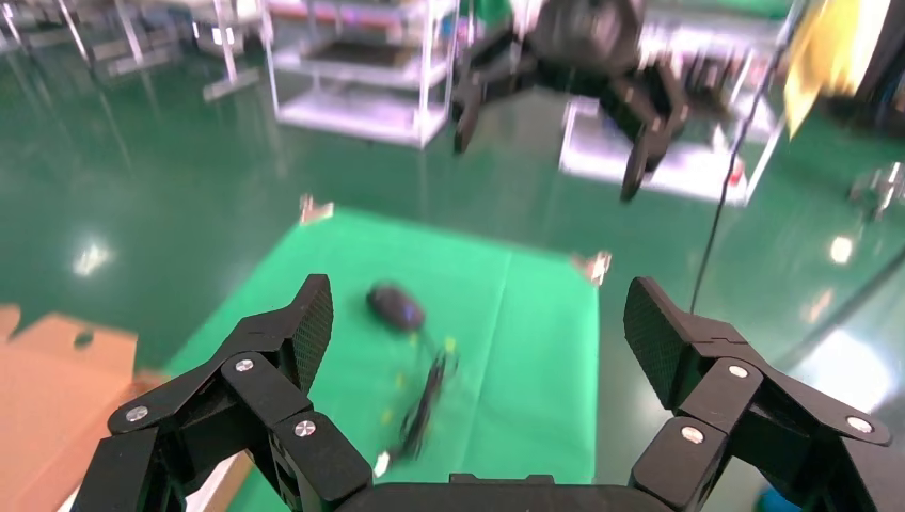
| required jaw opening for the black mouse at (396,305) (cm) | 5.4 |
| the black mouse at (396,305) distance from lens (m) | 0.648 |
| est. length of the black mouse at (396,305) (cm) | 9.4 |
